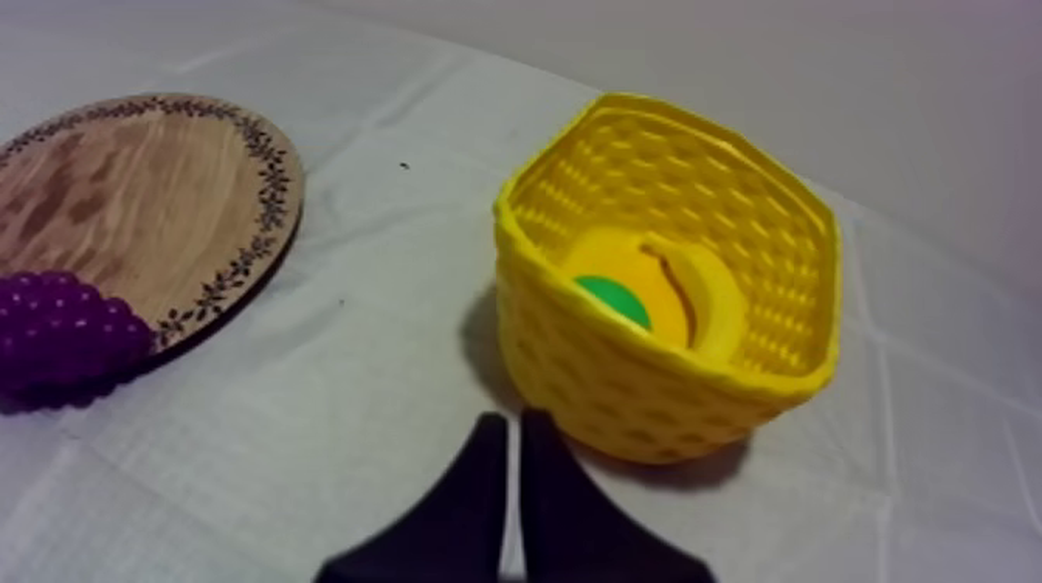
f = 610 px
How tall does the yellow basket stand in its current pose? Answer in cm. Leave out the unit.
10.1

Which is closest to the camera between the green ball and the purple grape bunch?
purple grape bunch

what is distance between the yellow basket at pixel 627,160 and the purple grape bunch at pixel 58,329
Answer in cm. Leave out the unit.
35.4

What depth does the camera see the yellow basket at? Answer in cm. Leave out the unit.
39.8

